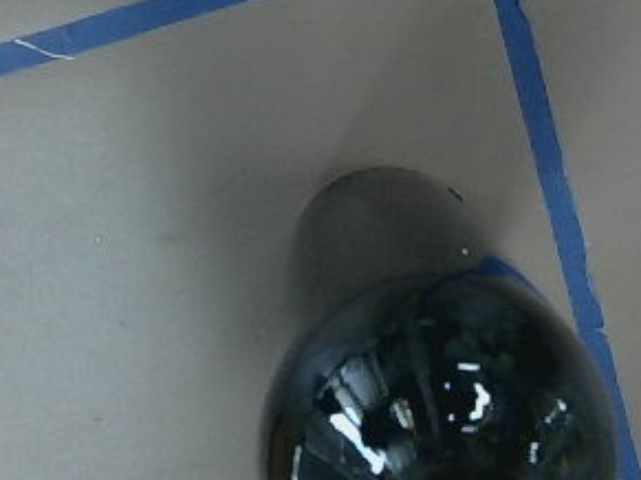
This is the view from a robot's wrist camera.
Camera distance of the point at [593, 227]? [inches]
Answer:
The camera is 13.9 inches from the point at [593, 227].
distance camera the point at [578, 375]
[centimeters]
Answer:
It's about 20.0 centimeters away.
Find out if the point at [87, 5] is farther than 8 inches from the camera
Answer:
yes
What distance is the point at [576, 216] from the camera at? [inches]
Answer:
It's 13.8 inches away.
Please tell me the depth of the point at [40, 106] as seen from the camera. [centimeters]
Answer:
Looks like 34.1 centimeters.
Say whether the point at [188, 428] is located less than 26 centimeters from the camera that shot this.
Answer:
no
